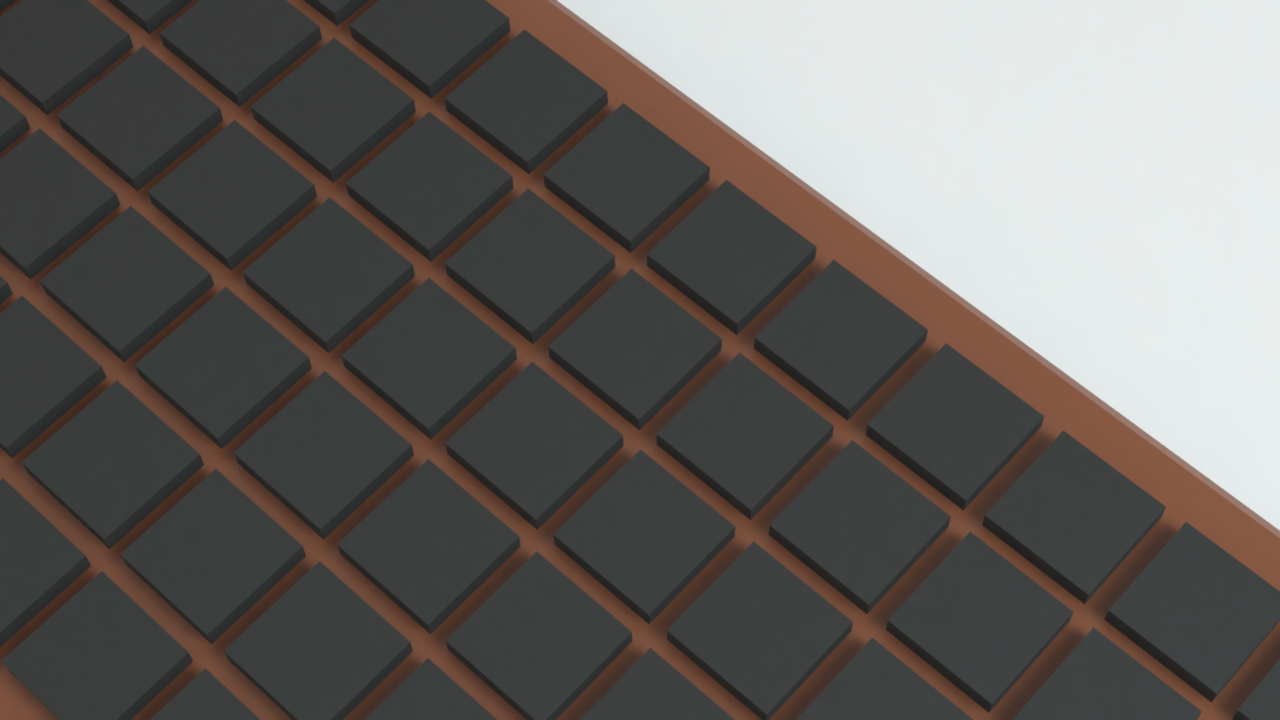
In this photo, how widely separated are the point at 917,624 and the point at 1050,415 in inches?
1.41

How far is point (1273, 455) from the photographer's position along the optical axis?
0.302 meters

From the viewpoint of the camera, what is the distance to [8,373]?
29.1 centimetres

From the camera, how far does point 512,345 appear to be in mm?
292

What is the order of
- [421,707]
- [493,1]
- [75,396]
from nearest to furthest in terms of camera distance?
[421,707], [75,396], [493,1]

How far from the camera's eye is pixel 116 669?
10.67 inches

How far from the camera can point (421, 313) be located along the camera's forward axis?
0.295 metres

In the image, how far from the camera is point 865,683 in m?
0.269

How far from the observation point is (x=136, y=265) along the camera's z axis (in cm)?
29.9

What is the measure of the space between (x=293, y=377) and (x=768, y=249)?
0.065m

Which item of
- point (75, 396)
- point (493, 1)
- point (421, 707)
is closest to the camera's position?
point (421, 707)

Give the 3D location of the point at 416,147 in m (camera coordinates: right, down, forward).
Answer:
(-0.031, -0.029, 0.308)

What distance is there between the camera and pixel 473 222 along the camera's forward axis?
1.000 ft

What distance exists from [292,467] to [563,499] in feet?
0.113

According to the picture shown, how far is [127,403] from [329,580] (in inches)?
1.46

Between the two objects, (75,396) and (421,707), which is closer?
(421,707)

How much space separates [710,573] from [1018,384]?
4.8 cm

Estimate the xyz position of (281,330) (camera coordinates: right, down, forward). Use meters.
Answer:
(-0.047, -0.004, 0.297)

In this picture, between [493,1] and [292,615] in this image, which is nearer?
[292,615]

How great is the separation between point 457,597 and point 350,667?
0.051 ft

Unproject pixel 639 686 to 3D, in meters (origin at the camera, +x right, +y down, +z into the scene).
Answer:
(0.000, 0.039, 0.269)

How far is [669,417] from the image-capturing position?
29.0cm

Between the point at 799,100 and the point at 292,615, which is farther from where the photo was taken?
the point at 799,100
